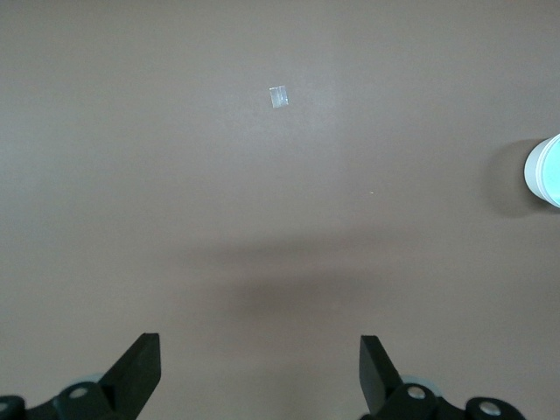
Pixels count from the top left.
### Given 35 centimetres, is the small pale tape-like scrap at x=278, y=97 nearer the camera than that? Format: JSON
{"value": false}

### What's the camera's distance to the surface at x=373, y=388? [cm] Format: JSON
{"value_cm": 12.7}

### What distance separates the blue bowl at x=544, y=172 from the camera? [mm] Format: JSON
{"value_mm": 479}

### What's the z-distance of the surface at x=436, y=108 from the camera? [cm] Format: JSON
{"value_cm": 51.6}

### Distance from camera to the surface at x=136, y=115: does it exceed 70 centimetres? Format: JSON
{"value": false}

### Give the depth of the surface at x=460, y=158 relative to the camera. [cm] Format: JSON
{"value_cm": 52.6}

